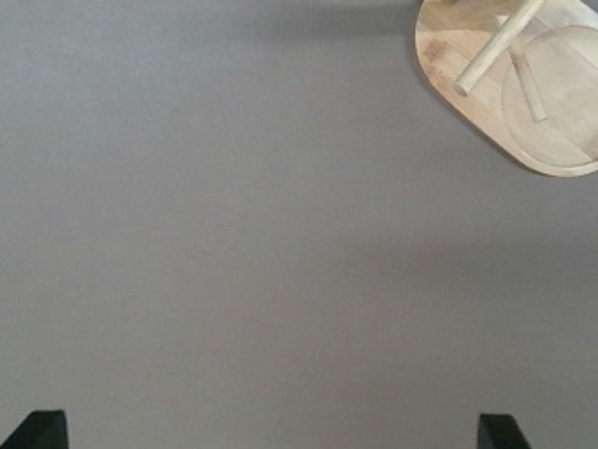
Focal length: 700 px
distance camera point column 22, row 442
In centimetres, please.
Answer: 13.7
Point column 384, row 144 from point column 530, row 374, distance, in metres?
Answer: 0.255
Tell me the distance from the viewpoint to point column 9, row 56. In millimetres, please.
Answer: 589
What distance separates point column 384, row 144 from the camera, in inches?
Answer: 23.7
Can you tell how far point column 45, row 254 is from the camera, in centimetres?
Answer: 62.2
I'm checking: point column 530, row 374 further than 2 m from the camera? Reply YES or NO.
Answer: NO
